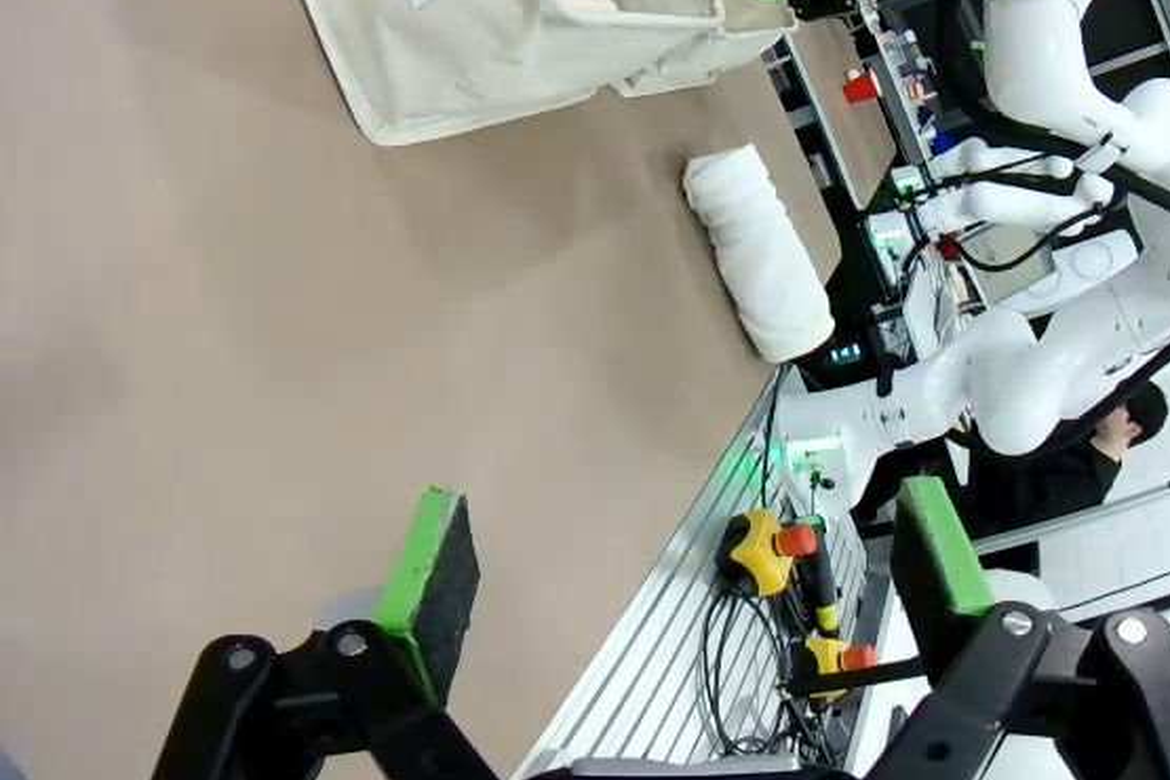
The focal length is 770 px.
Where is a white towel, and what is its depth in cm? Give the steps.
Position in the image: (766, 264)
Edge pixels: (713, 154), (805, 353)
Size in pixels = sqrt((805 - 713)^2 + (353 - 154)^2) = 219 px
True size ≈ 20.9 cm
Distance = focal length * true size / size in pixels = 770 * 20.9 / 219 = 73.5 cm
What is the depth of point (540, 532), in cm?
40.7
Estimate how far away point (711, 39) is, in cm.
63.3
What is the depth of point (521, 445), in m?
0.420
